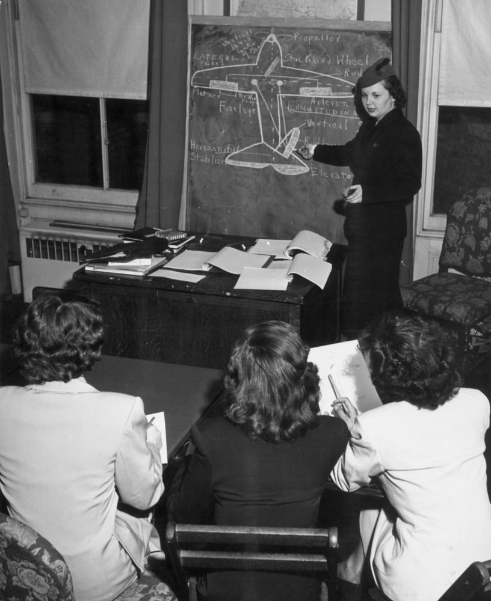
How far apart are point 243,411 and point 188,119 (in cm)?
288

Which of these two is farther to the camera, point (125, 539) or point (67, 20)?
point (67, 20)

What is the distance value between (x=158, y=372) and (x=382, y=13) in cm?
259

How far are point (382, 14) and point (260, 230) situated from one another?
137 cm

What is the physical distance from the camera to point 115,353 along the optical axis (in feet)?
10.0

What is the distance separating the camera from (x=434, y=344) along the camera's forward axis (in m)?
1.69

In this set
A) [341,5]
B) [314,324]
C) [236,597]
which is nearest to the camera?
[236,597]

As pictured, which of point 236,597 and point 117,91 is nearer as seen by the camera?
point 236,597

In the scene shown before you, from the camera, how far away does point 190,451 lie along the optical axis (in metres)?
2.05

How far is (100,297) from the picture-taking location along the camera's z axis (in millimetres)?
2996

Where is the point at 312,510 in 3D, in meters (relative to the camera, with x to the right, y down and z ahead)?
(0.15, 0.49, 1.59)

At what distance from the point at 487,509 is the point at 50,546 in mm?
996

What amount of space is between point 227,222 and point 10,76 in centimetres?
174

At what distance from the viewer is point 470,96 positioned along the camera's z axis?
12.3ft

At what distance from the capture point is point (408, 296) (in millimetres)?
3459

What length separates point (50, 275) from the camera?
463 cm

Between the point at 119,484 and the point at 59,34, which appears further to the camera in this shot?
the point at 59,34

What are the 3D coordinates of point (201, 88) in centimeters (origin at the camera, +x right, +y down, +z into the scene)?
(-25, -124, 402)

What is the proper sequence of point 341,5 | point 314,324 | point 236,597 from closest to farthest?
point 236,597, point 314,324, point 341,5

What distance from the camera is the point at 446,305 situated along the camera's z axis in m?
3.33

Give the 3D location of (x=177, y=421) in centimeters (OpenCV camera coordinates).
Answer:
(-19, 34, 194)

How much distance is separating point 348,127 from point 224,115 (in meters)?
0.73

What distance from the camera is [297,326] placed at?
2.80m
